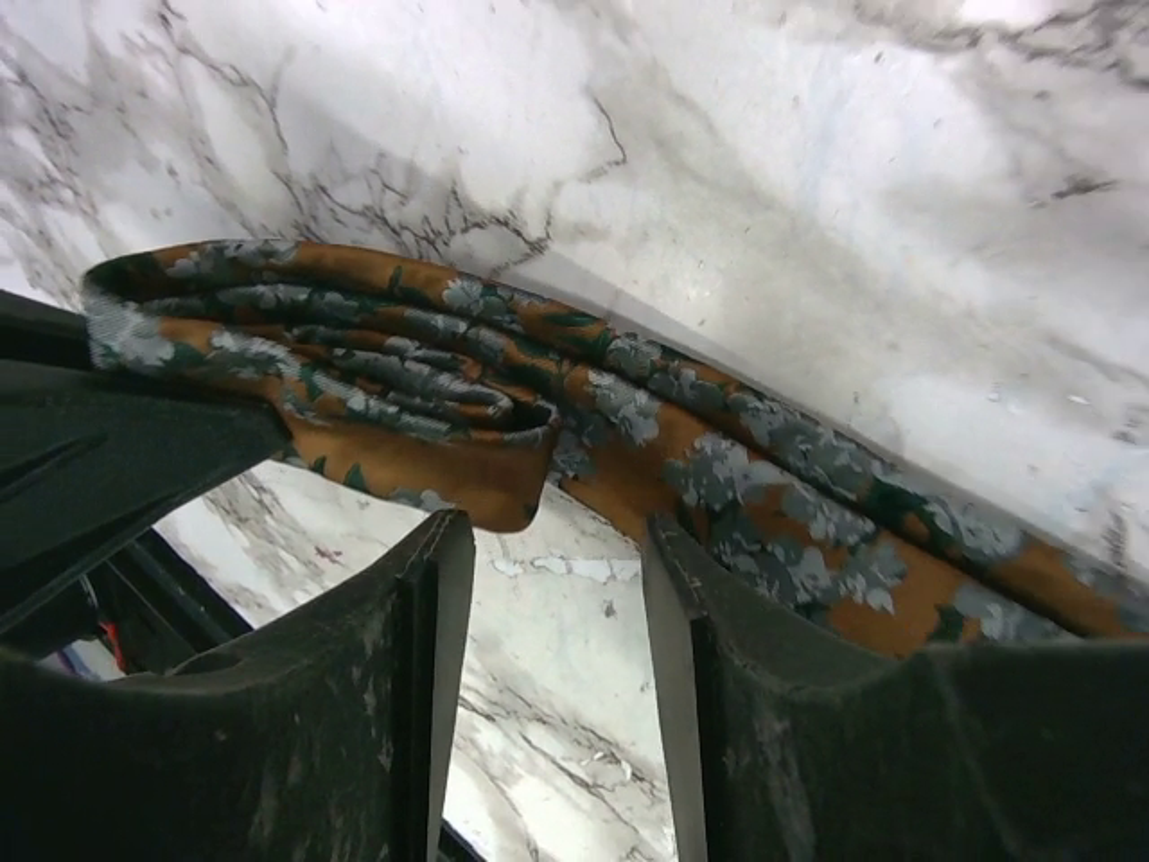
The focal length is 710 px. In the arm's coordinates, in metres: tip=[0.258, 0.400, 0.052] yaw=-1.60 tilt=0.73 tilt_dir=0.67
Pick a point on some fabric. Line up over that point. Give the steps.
Fabric: pixel (433, 387)
Where the gripper would land: (599, 493)
Gap right in the image ≈ -0.029 m
Gap up in the image ≈ 0.028 m
Image right, in the arm's axes = (cos(yaw), sin(yaw)) = (cos(-1.60), sin(-1.60)) = (-0.029, -1.000)
Image up, in the arm's axes = (-sin(yaw), cos(yaw)) = (1.000, -0.029)
Move = gap right × image right + gap up × image up = -0.029 × (-0.029, -1.000) + 0.028 × (1.000, -0.029) = (0.029, 0.028) m
New position = tip + move = (0.258, 0.400) + (0.029, 0.028) = (0.287, 0.428) m
Length of the move = √(0.029² + 0.028²) = 0.040 m
Already lined up (within 0.02 m)? 0.040 ≥ 0.02, so no
